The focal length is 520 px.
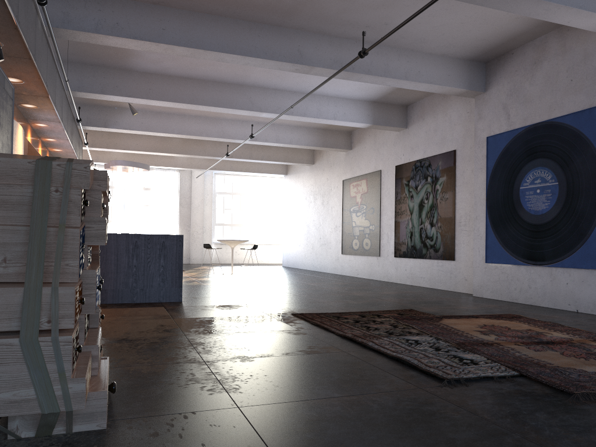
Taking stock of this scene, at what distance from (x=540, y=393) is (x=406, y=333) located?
1.96 meters

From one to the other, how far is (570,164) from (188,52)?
17.9 feet

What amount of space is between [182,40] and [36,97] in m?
2.03

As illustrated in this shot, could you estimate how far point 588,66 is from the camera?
682 cm

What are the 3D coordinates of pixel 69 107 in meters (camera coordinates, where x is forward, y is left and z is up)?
(9.38, 4.56, 2.31)

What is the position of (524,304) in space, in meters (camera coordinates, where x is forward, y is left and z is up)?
(7.75, -3.08, -1.04)

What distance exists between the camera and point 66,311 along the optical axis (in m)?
2.15

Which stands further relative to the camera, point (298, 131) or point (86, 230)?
point (298, 131)

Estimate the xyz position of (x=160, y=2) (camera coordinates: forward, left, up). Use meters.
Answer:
(6.69, 2.07, 3.02)

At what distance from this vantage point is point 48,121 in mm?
8057

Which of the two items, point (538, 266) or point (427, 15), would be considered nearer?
point (427, 15)

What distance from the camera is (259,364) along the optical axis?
3.62 m

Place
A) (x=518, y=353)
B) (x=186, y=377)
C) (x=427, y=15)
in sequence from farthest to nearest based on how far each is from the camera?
(x=427, y=15), (x=518, y=353), (x=186, y=377)

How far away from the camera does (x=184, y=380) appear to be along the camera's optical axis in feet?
10.4

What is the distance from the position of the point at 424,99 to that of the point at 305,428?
9.56m

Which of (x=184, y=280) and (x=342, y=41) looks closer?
(x=342, y=41)

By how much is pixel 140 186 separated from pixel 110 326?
52.8 feet

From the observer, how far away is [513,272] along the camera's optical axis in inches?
316

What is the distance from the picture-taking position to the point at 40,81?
6056 millimetres

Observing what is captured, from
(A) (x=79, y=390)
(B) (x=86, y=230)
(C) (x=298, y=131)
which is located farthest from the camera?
(C) (x=298, y=131)

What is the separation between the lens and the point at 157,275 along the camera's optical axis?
23.9 feet

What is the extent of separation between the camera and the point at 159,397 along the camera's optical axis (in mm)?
2811

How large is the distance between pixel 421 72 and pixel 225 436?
7.23m
